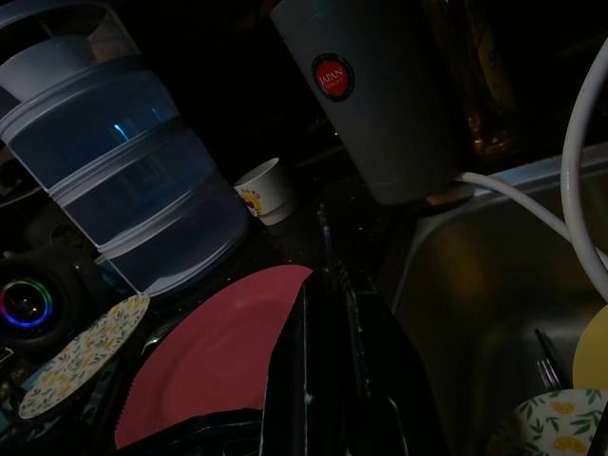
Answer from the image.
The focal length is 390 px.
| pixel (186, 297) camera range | 0.525 metres |
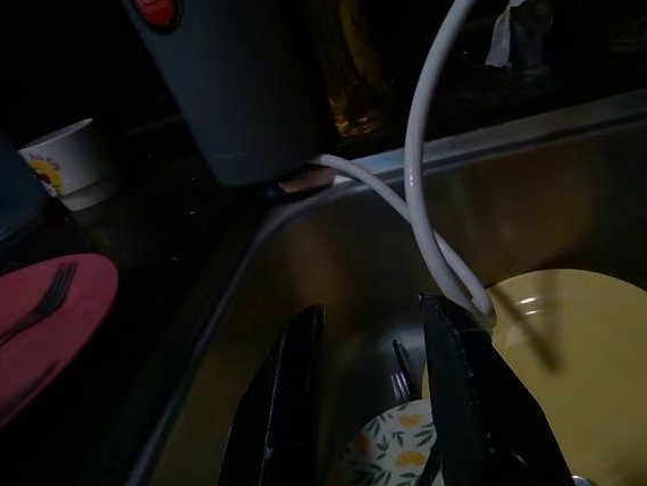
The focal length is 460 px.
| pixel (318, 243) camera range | 0.396 metres |
